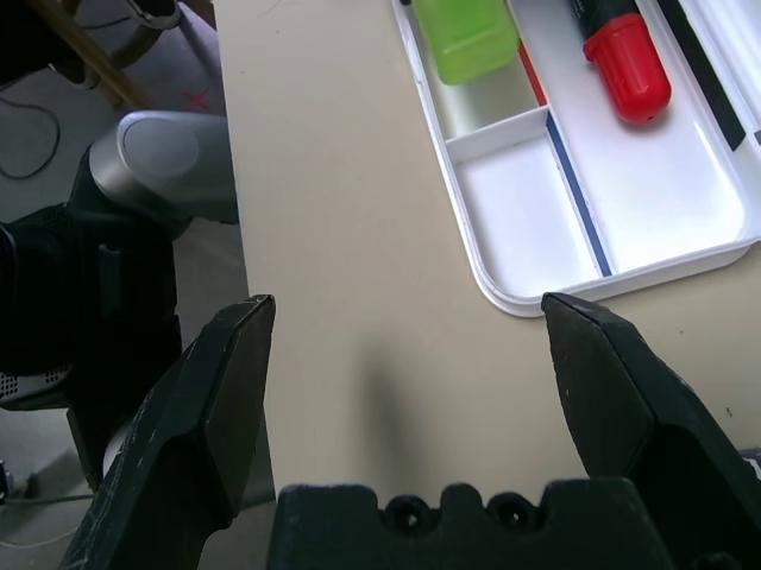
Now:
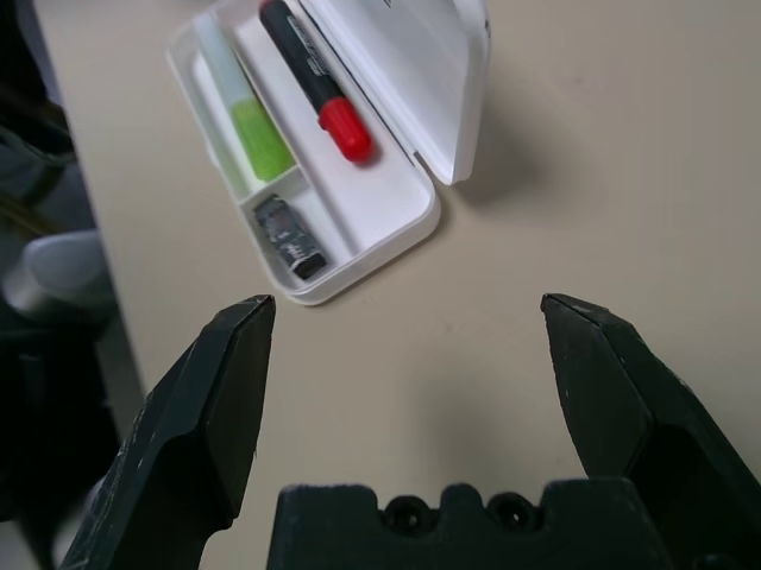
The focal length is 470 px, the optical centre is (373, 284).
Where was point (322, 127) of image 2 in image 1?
[589, 59]
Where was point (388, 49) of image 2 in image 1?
out of view
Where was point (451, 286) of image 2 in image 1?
[745, 354]
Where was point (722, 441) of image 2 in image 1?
on the gripper
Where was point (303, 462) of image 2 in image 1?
hidden
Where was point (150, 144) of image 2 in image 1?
[315, 26]
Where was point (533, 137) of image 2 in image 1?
out of view
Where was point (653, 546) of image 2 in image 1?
on the gripper
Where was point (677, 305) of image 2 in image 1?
out of view
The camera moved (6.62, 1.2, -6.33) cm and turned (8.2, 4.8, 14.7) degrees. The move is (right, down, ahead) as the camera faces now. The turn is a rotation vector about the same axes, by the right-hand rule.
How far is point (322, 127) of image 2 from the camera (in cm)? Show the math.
In image 1: (589, 59)
Lens distortion: small
Corrected for the turn = (589, 59) rotated by (-8.2, -4.8, -14.7) degrees = (482, 104)
Shift in x = 482 - 322 = 160 px
Pixels from centre = 482 - 373 = 109 px
Depth = (focal length × move right - pixels from centre × move ahead) / shift = (470 × 6.62 - 109 × (-6.33)) / 160 = (3111.4 - (-689.97)) / 160 = 3801.37 / 160 = 23.8 cm
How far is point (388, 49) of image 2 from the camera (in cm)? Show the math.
In image 1: out of view, so can't triangulate
Estimated depth ≈ 20.7 cm
